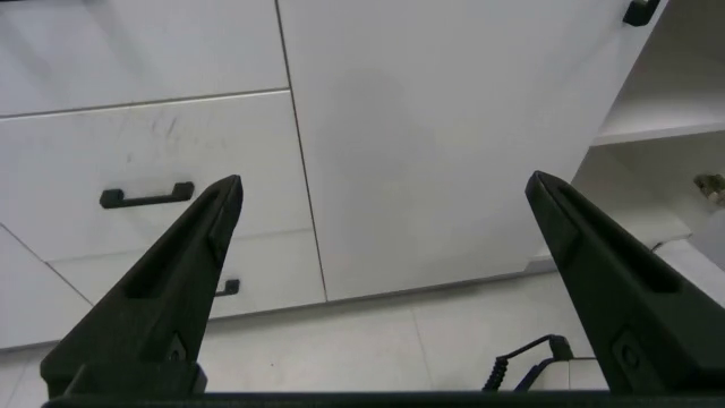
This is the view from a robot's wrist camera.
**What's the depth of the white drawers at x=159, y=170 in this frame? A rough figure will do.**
0.43 m.

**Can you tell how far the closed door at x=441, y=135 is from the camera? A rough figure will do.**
0.45 m.

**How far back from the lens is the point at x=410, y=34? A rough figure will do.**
0.36 m.

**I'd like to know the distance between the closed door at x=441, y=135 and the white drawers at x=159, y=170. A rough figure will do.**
0.33 m.

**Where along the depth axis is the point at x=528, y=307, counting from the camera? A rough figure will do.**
0.78 m.

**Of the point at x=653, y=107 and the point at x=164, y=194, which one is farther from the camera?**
The point at x=653, y=107.

